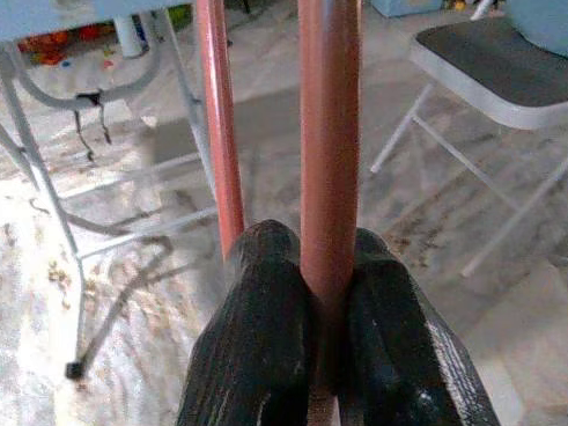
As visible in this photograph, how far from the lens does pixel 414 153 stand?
4.405 feet

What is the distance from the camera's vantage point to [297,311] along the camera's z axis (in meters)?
0.06

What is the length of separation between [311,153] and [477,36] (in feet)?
3.59

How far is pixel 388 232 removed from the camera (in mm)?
1144

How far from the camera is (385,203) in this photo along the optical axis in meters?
1.21

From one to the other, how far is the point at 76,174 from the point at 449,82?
3.302 feet

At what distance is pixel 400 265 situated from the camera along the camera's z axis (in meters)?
0.07

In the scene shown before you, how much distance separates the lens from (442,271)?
1.06 m

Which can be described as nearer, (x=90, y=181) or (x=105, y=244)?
(x=105, y=244)

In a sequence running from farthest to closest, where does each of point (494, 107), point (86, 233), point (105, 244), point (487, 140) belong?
point (487, 140) → point (86, 233) → point (105, 244) → point (494, 107)

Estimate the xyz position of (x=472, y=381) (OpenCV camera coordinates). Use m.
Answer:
(0.025, 0.022, 0.062)

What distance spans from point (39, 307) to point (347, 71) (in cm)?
112.7

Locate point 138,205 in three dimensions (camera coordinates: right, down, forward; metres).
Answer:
(-0.386, -0.019, 1.232)

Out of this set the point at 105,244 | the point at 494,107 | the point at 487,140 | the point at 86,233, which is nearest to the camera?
the point at 494,107

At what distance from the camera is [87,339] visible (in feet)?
3.15

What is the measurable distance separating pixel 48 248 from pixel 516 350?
1.08 metres

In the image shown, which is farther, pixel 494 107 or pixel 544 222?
pixel 544 222

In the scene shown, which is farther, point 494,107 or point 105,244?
point 105,244

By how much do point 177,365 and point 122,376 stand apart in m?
0.11

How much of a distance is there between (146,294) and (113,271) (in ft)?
0.37

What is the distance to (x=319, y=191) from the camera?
0.213 feet

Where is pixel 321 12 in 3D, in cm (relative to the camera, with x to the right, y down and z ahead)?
(0.5, -2.7, 6.3)

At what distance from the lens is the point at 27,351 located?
94.3cm
